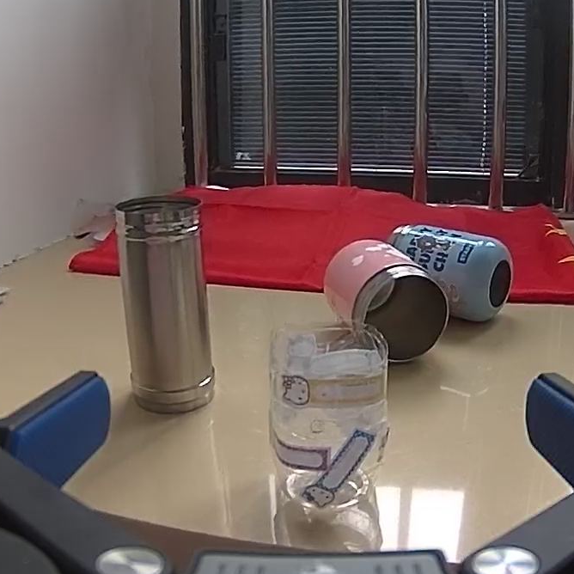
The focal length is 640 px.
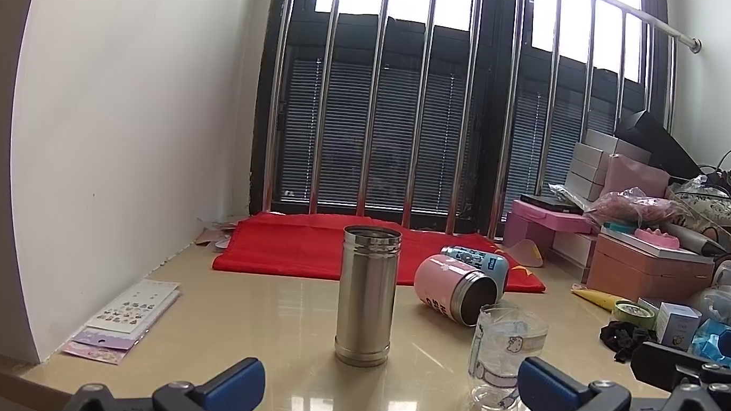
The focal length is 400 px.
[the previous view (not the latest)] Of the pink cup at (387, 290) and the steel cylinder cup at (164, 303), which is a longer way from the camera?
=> pink cup
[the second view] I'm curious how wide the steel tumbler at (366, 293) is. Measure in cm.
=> 6.2
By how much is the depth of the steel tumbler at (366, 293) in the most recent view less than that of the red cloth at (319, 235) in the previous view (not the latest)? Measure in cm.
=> 41.4
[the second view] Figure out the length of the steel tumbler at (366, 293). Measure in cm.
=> 15.7
